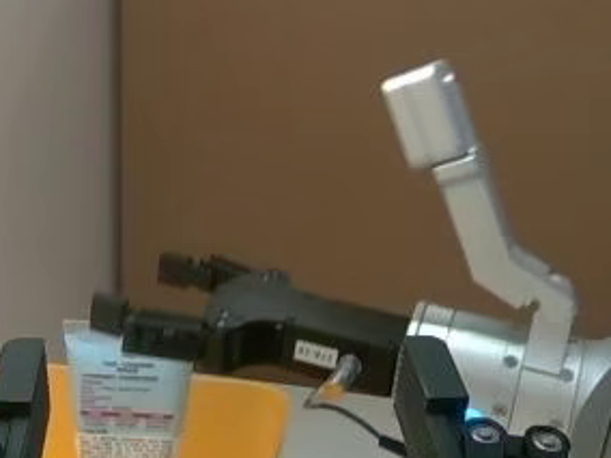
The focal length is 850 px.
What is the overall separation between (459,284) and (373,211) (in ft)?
0.35

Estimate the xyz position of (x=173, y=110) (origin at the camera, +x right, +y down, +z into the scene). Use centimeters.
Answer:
(-13.9, -12.4, 87.3)

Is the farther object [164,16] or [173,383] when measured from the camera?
[164,16]

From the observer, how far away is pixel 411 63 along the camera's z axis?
2.624 ft

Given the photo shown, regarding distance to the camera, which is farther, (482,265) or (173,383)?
(173,383)

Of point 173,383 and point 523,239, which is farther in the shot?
point 523,239

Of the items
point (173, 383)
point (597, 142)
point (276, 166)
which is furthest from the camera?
point (276, 166)

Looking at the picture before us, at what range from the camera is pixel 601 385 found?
0.37 metres

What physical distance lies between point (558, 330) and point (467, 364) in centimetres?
4.1

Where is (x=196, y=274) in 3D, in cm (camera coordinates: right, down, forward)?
(-6.2, 2.5, 47.8)

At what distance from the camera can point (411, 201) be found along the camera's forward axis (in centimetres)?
82.3

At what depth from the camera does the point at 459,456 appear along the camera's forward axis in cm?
16.2

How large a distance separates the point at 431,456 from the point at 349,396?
0.72 m

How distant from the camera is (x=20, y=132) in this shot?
0.74 metres

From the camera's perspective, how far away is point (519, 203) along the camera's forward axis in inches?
31.33

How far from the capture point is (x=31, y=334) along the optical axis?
788mm

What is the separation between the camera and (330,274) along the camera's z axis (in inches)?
33.78

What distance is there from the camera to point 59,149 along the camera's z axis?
811 millimetres

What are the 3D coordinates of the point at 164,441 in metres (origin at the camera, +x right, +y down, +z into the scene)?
(-0.081, 0.122, 0.482)

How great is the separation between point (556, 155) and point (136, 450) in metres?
0.48

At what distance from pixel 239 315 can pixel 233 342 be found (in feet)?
0.05

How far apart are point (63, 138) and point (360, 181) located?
0.964 ft

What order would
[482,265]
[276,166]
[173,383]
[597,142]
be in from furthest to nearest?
1. [276,166]
2. [597,142]
3. [173,383]
4. [482,265]
